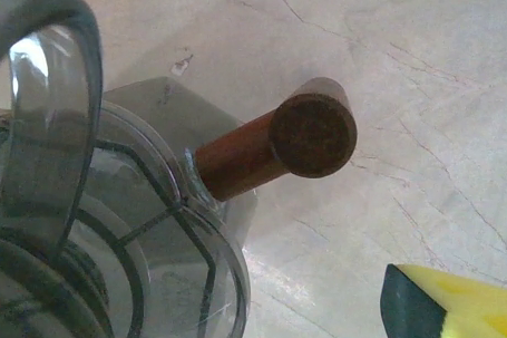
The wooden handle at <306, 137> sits 37 millimetres from the gripper's fingertips.
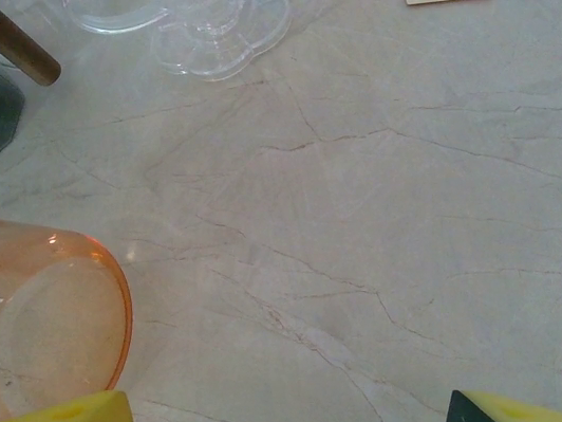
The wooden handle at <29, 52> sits 278 millimetres from the gripper's fingertips.
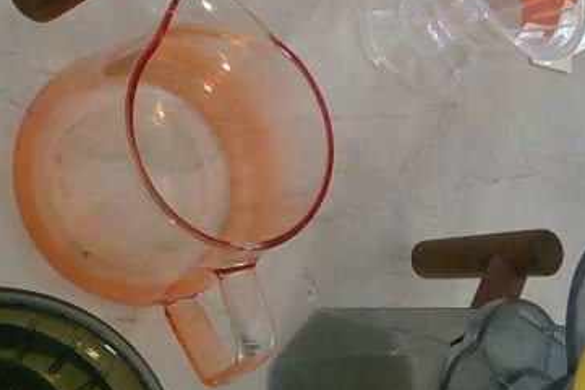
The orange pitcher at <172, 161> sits 192 millimetres from the gripper's fingertips.
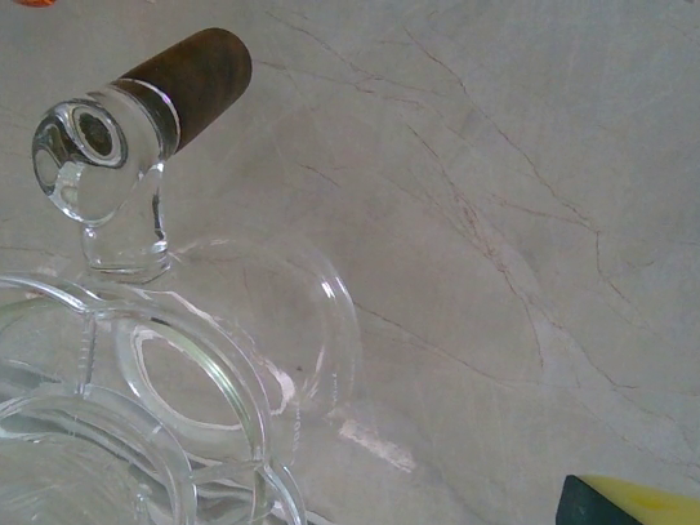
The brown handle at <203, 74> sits 109 millimetres from the gripper's fingertips.
